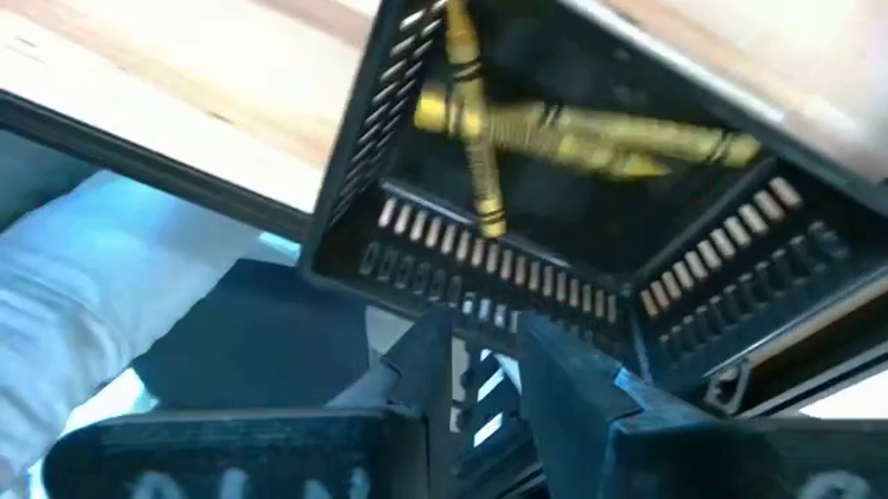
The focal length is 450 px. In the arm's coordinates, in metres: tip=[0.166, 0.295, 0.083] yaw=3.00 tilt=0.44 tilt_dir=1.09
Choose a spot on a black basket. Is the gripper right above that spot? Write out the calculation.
Black basket: pixel (691, 264)
Where the gripper would land: (516, 143)
Offset right in the picture ≈ 0.079 m
Offset up in the picture ≈ -0.047 m
Picture right, in the arm's axes = (cos(yaw), sin(yaw)) = (cos(3.00), sin(3.00)) = (-0.990, 0.141)
Picture up, in the arm's axes = (-sin(yaw), cos(yaw)) = (-0.141, -0.990)
Move = offset right × picture right + offset up × picture up = 0.079 × (-0.990, 0.141) + (-0.047) × (-0.141, -0.990) = (-0.072, 0.058) m
Goal = tip + move = (0.166, 0.295) + (-0.072, 0.058) = (0.094, 0.353) m
Distance to move = √((-0.072)² + 0.058²) = 0.092 m
Lined up (within 0.02 m)? 0.092 ≥ 0.02, so no
